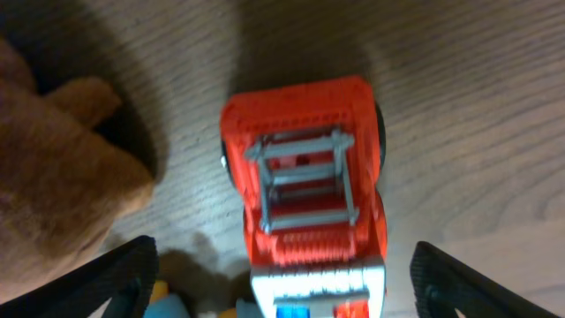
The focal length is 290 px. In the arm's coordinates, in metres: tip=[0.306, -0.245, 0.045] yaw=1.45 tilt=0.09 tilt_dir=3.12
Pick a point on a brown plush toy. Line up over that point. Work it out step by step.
Brown plush toy: at (75, 184)
Where the gripper would land: (279, 263)
Error right in the image: about -0.075 m
Error up in the image: about 0.020 m
Image right, in the arm's axes = (cos(yaw), sin(yaw)) = (cos(1.45), sin(1.45)) = (0.121, 0.993)
Image up, in the arm's axes = (-sin(yaw), cos(yaw)) = (-0.993, 0.121)
Move = error right * image right + error up * image up = -0.075 * (0.121, 0.993) + 0.020 * (-0.993, 0.121) = (-0.029, -0.072) m
New position = tip + move = (0.306, -0.245) + (-0.029, -0.072) = (0.277, -0.317) m
Length of the move = sqrt((-0.029)^2 + (-0.072)^2) = 0.078 m
Lined up to begin with (within 0.02 m)? 0.078 >= 0.02, so no
